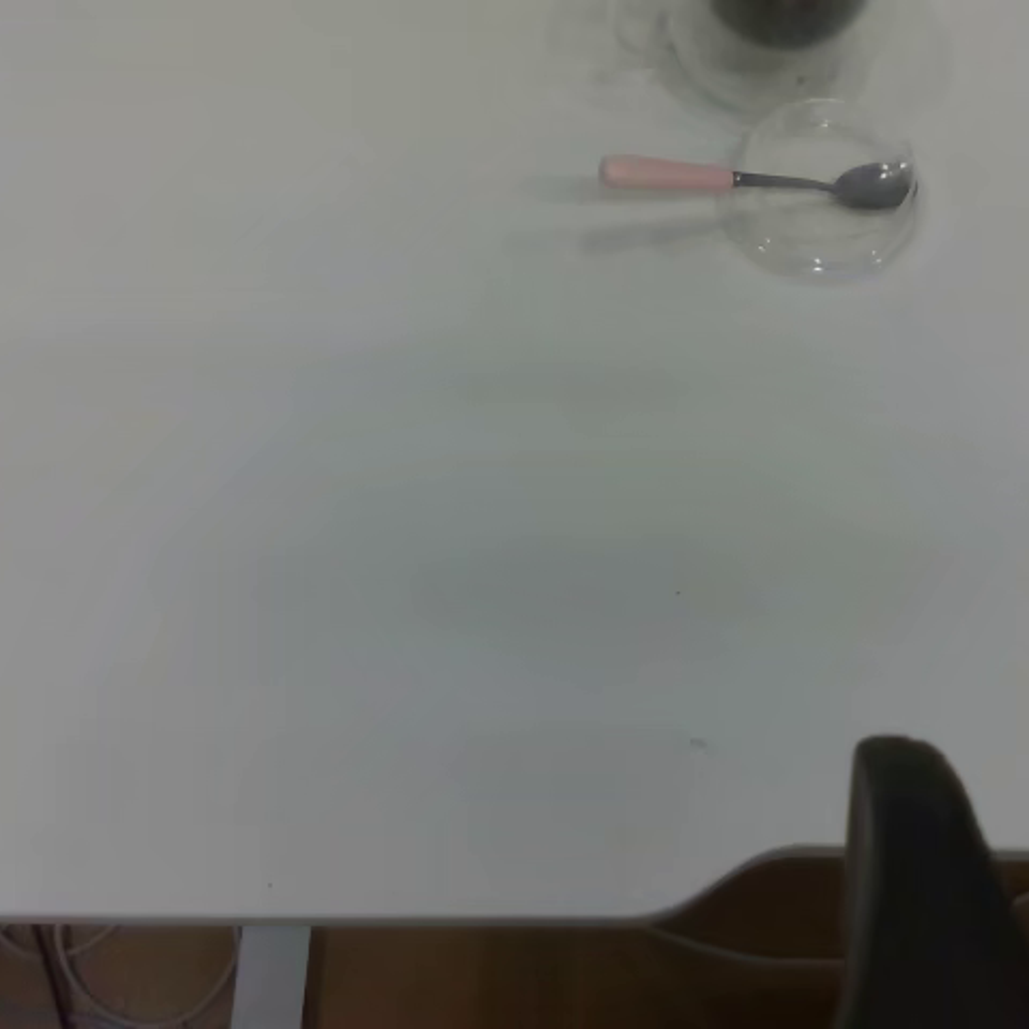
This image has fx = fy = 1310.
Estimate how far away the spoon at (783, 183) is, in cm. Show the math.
Real span ≈ 13.5 cm
Endpoints: (601, 178), (909, 187)
Apparent span = √((909 − 601)² + (187 − 178)²) = 308 px
Depth = focal length × real span ÷ apparent span = 1310 × 13.5 ÷ 308 = 57.4 cm
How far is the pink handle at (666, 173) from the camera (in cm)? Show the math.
Real span ≈ 5.8 cm
Endpoints: (599, 170), (731, 176)
Apparent span = √((731 − 599)² + (176 − 170)²) = 132 px
Depth = focal length × real span ÷ apparent span = 1310 × 5.8 ÷ 132 = 57.6 cm
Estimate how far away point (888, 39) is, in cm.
61.8
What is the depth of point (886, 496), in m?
0.521
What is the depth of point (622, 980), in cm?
118.8
